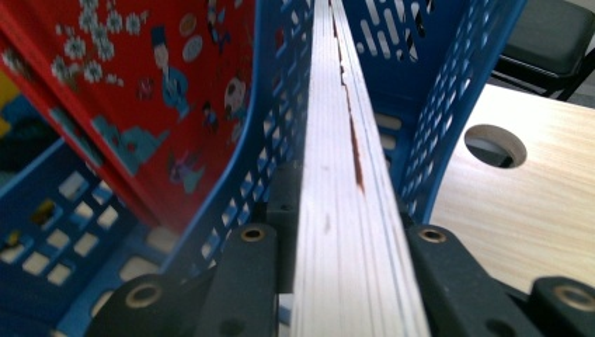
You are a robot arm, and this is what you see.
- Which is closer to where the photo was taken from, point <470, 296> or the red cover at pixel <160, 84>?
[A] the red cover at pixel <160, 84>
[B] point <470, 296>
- B
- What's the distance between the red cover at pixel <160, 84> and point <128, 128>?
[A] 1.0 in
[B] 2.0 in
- A
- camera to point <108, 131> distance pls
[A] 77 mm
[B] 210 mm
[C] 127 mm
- C
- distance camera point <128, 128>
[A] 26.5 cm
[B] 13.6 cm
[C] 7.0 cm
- B
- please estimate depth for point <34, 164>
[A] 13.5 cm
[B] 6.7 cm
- A
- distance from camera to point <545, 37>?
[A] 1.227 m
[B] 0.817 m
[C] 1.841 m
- B
